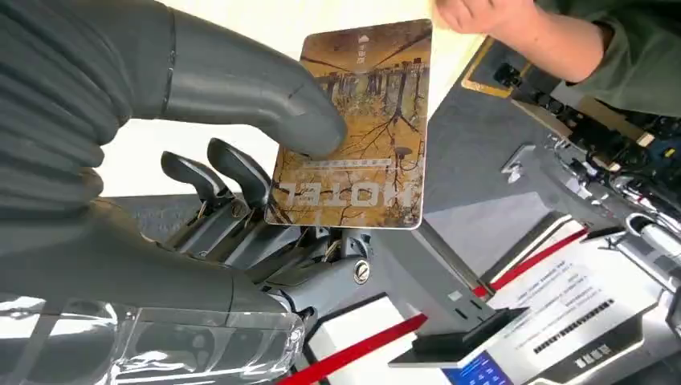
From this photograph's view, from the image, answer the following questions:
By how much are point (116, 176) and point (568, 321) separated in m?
8.006

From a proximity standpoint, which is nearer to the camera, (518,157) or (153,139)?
(153,139)

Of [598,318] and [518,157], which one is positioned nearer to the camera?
[518,157]

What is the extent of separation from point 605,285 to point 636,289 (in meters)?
0.423

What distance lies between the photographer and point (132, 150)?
0.310 metres

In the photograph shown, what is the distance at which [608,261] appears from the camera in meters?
6.052

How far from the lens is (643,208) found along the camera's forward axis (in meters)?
1.534

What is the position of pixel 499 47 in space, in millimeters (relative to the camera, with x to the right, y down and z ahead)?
(835, -783, 1822)

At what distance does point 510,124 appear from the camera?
2.683 metres

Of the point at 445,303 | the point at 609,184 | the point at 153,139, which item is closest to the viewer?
the point at 153,139

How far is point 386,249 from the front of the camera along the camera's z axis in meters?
1.343

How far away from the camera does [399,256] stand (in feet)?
4.353

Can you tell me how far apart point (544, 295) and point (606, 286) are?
105.9 cm

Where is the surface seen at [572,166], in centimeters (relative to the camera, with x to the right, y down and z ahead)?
(118.7, -15.0, 176.9)

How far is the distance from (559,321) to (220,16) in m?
8.071

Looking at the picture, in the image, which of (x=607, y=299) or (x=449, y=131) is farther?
(x=607, y=299)

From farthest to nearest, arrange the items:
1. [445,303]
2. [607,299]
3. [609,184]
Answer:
[607,299] → [609,184] → [445,303]

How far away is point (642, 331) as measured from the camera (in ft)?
18.760

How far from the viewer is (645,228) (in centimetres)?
153.2

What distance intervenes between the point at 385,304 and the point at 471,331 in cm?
283.7

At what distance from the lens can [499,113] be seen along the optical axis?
8.036ft

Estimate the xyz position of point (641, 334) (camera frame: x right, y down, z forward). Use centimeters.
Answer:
(500.2, 232.6, 573.3)

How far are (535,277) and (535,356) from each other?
5.349 feet
